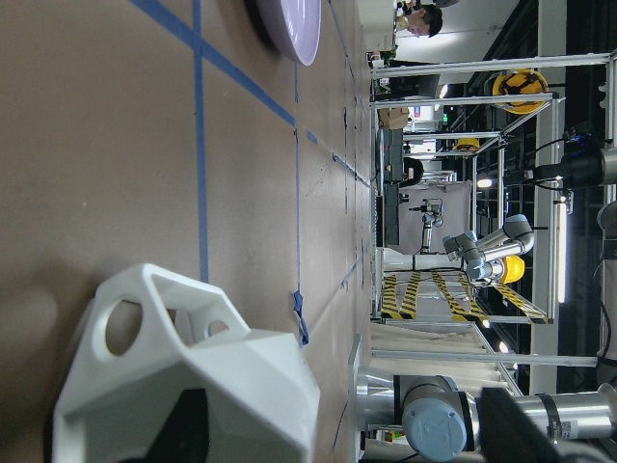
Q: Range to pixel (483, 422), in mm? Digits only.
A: 143
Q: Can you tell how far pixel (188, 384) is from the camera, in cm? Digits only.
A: 12.4
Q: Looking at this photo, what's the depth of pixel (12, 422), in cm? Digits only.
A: 11.7
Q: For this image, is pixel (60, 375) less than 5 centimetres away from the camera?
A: Nope
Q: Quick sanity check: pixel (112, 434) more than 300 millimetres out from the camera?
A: Nope
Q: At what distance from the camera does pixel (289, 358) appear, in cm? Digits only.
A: 18.1
